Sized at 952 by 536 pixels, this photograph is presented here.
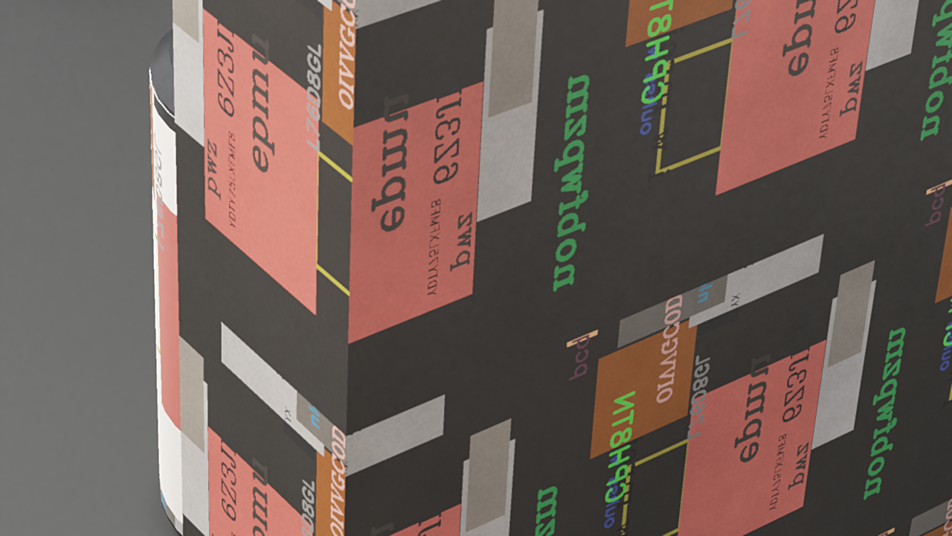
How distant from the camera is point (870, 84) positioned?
0.528 m

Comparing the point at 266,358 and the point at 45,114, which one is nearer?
the point at 266,358

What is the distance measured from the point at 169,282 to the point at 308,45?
0.173 metres

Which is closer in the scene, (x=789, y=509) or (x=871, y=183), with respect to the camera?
(x=871, y=183)

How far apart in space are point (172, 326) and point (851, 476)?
14.9 cm

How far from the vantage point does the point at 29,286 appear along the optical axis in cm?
74.0

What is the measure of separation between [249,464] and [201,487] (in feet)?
0.077

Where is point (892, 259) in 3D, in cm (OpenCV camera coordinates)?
(8.1, -0.2, 56.0)

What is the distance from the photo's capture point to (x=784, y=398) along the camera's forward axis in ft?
1.842

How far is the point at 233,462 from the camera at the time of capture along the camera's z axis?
52.6cm

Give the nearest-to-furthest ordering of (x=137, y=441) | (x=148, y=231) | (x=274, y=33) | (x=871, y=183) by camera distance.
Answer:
(x=274, y=33) → (x=871, y=183) → (x=137, y=441) → (x=148, y=231)

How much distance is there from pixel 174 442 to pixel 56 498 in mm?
45

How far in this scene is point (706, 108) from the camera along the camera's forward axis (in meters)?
0.502

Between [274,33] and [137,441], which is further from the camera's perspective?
[137,441]

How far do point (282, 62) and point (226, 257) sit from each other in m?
0.051

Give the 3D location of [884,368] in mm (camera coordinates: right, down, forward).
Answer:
(82, 20, 578)

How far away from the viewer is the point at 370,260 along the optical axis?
469 millimetres

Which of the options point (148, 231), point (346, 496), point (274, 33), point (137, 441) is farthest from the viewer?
point (148, 231)

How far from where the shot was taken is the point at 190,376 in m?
0.529

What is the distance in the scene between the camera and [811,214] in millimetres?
537

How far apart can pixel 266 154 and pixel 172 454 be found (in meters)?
0.183

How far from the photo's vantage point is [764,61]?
0.506 m

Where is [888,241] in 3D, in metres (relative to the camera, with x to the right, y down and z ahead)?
(0.079, -0.005, 0.557)
